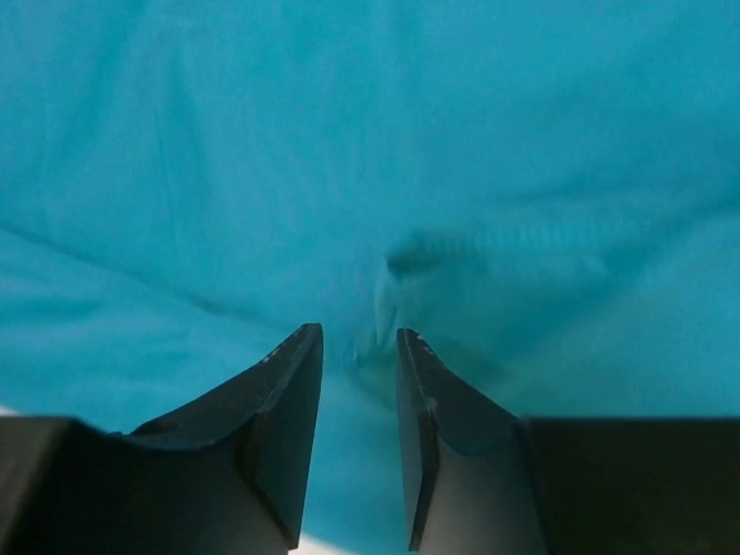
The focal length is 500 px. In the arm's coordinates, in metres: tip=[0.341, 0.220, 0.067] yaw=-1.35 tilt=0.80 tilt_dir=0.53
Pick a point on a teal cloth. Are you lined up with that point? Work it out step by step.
Teal cloth: pixel (525, 169)
Where the gripper would land, going straight down: (400, 312)
Offset right in the image ~ 0.046 m
Offset up in the image ~ 0.054 m
Image right, in the arm's axes = (cos(yaw), sin(yaw)) = (cos(-1.35), sin(-1.35)) = (0.219, -0.976)
Image up, in the arm's axes = (-sin(yaw), cos(yaw)) = (0.976, 0.219)
Move = offset right * image right + offset up * image up = 0.046 * (0.219, -0.976) + 0.054 * (0.976, 0.219) = (0.063, -0.033) m
New position = tip + move = (0.341, 0.220) + (0.063, -0.033) = (0.404, 0.187) m
Distance to move = sqrt(0.063**2 + (-0.033)**2) = 0.071 m
Lined up (within 0.02 m)? 0.071 >= 0.02, so no
